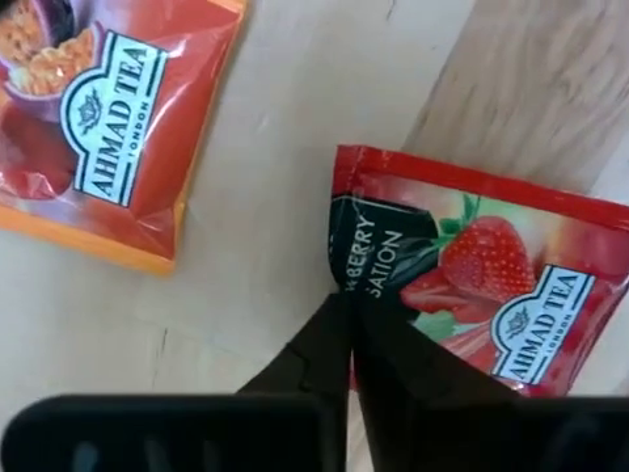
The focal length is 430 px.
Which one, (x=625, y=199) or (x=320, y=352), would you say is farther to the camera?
(x=625, y=199)

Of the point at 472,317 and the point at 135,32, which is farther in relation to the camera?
the point at 472,317

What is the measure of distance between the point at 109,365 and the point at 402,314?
7.2 cm

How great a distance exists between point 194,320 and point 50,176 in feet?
0.144

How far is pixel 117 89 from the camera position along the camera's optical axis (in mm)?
80

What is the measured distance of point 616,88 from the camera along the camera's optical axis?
8.7 cm

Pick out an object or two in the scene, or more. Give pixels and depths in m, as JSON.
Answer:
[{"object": "orange sachet", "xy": [77, 119], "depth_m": 0.081}, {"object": "red strawberry tea sachet", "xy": [509, 295], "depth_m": 0.098}]

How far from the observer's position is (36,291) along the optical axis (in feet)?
0.306

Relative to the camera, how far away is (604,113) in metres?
0.089

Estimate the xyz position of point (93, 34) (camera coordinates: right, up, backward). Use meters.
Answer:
(-0.040, 0.037, -0.077)

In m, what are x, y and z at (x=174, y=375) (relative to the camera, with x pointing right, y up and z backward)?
(-0.035, -0.035, -0.105)

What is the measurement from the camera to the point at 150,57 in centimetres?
7.8

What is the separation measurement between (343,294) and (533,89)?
5.9cm

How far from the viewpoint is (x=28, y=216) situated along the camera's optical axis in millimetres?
88

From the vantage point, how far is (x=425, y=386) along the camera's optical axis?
0.201 feet

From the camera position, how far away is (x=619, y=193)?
3.76 inches

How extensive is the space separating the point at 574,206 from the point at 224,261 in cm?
7.8
